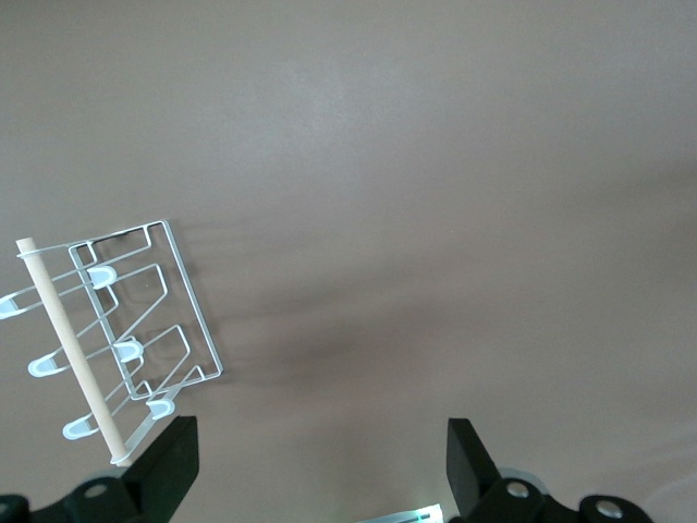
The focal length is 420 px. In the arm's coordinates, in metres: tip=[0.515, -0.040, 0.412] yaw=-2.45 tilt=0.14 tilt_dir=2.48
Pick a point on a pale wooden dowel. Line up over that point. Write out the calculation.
Pale wooden dowel: pixel (35, 264)
Going straight down, the gripper lands at: (335, 244)
Gap right in the image ≈ -0.272 m
Gap up in the image ≈ 0.018 m (measured parallel to the ground, though from here the point appears below the landing spot)
Image right, in the arm's axes = (cos(yaw), sin(yaw)) = (cos(-2.45), sin(-2.45)) = (-0.770, -0.638)
Image up, in the arm's axes = (-sin(yaw), cos(yaw)) = (0.638, -0.770)
Move = gap right × image right + gap up × image up = -0.272 × (-0.770, -0.638) + 0.018 × (0.638, -0.770) = (0.221, 0.160) m
New position = tip + move = (0.515, -0.040) + (0.221, 0.160) = (0.736, 0.120) m
Distance to move = √(0.221² + 0.160²) = 0.273 m
Lined up before moving (within 0.02 m)? 0.273 ≥ 0.02, so no
